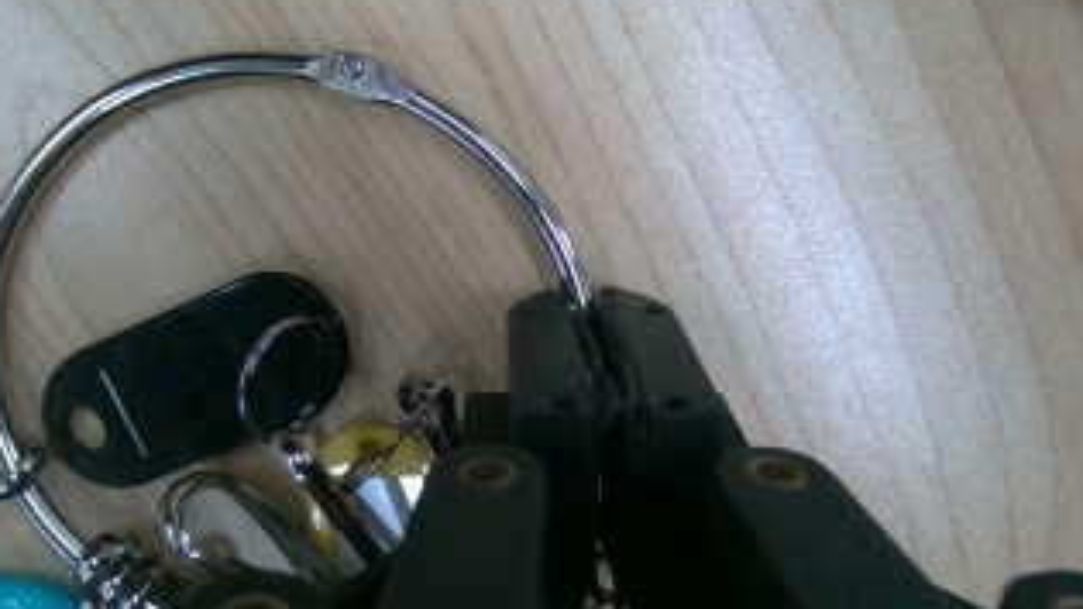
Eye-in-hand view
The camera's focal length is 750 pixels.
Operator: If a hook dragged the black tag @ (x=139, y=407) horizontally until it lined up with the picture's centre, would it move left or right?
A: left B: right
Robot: B
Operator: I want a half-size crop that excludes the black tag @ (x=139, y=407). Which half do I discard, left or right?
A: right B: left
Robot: B
